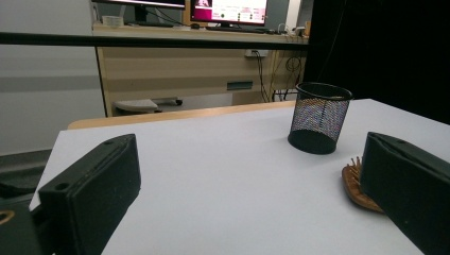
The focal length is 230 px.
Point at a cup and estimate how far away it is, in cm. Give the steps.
Location: (323, 102)
Endpoints: (294, 114), (343, 122)
Apparent size = sqrt((343 - 294)^2 + (122 - 114)^2) = 50 px
Physical size: about 7.6 cm
Depth = focal length * physical size / apparent size = 230 * 7.6 / 50 = 35.0 cm
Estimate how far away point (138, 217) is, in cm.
23.4
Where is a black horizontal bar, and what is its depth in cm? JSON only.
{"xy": [29, 39], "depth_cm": 85.5}
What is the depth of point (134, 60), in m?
1.340
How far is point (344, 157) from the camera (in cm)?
37.4
